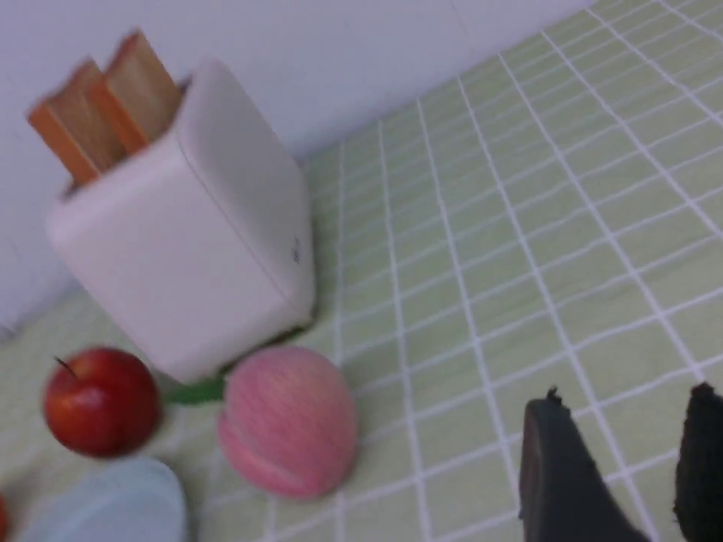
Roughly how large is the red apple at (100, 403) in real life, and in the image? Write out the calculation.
Physical span ≈ 8.1 cm
Edges: (83, 351), (118, 455)
Span in pixels = √((118 - 83)² + (455 - 351)²) = 110 px
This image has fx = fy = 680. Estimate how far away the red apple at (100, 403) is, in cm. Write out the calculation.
Distance from the camera = focal length · physical span / span in pixels = 680 · 8.1 / 110 = 50.1 cm
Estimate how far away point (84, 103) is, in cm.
45.5
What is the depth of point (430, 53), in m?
0.73
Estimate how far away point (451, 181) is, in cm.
56.2
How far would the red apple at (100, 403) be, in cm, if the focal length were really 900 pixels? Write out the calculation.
Distance from the camera = focal length · physical span / span in pixels = 900 · 8.1 / 110 = 66.3 cm
